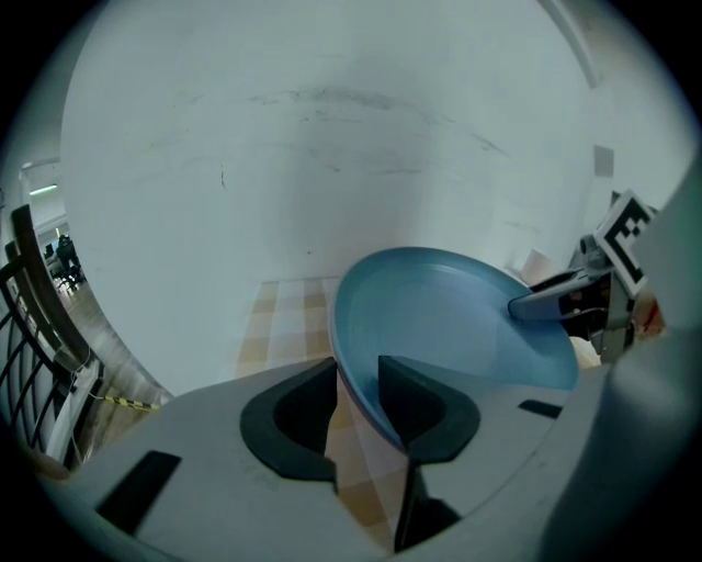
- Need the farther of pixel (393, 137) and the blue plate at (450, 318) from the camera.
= pixel (393, 137)
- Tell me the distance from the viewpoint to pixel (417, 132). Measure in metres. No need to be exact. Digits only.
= 0.20
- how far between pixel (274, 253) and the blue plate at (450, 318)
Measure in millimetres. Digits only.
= 256
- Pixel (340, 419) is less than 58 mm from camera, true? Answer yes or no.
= No
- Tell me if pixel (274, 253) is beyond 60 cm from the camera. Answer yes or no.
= No
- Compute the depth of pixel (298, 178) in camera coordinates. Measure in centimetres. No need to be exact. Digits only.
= 20
